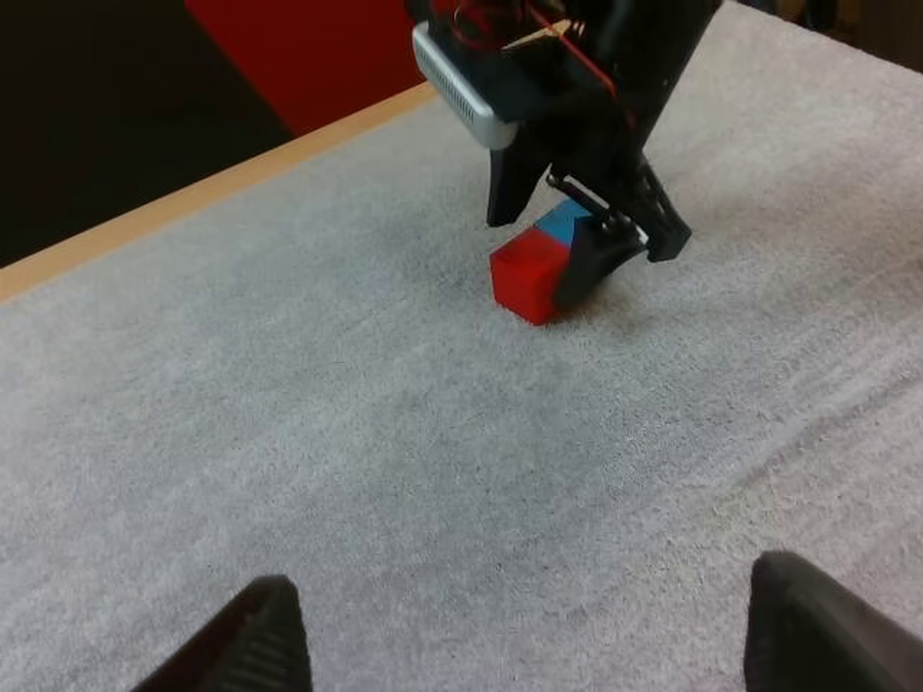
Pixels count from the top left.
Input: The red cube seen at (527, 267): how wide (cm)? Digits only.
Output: 4.4
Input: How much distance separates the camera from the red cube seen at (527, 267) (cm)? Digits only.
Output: 54.0
